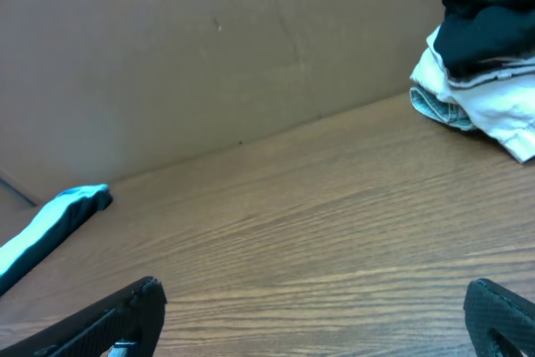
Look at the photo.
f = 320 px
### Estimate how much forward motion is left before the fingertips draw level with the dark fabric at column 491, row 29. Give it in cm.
27.0 cm

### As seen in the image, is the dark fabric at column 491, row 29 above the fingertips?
yes

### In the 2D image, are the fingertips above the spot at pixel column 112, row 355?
yes

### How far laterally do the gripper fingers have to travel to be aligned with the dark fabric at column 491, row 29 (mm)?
right 171 mm

